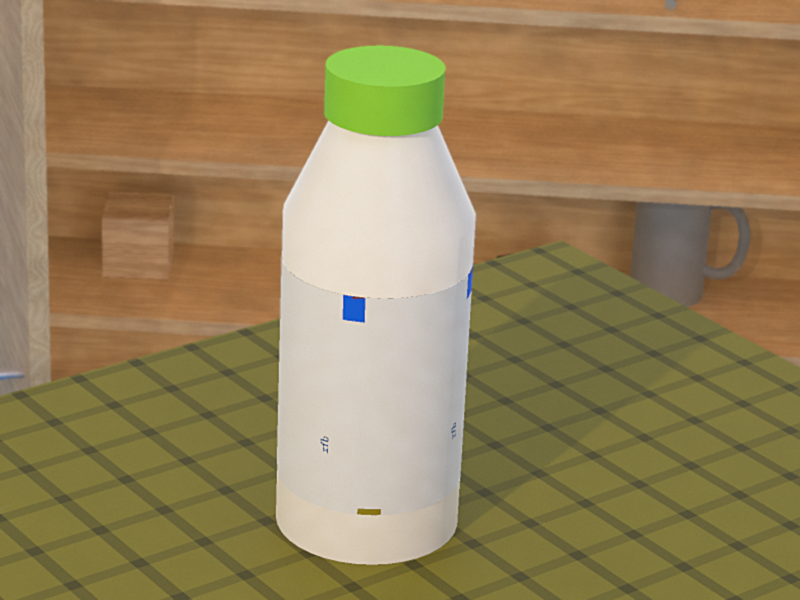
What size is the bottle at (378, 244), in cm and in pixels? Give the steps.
Actual size ≈ 13.6 cm
Opposite edges: (367, 563), (385, 46)
Size in pixels = √((385 − 367)² + (563 − 46)²) = 517 px
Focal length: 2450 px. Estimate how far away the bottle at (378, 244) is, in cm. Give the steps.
Distance from the camera = focal length × actual size / size in pixels = 2450 × 13.6 / 517 = 64.4 cm
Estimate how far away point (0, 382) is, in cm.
183.0
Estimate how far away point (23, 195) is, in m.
1.624
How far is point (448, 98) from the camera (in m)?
2.155
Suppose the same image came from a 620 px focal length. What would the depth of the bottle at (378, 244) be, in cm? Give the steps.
Distance from the camera = focal length × actual size / size in pixels = 620 × 13.6 / 517 = 16.3 cm
